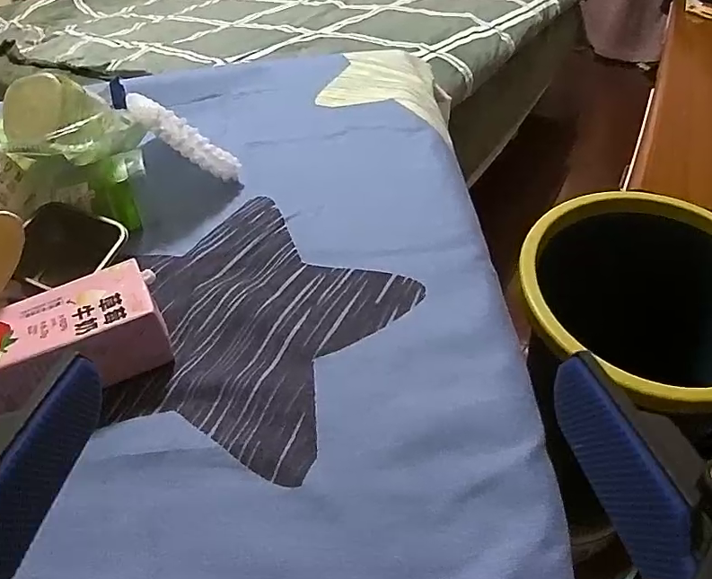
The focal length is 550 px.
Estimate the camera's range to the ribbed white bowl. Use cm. ribbed white bowl not found
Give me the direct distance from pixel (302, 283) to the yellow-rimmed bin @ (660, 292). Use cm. 37.3 centimetres
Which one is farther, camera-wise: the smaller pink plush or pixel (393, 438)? smaller pink plush not found
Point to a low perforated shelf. low perforated shelf not found
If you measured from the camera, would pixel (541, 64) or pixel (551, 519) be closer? pixel (551, 519)
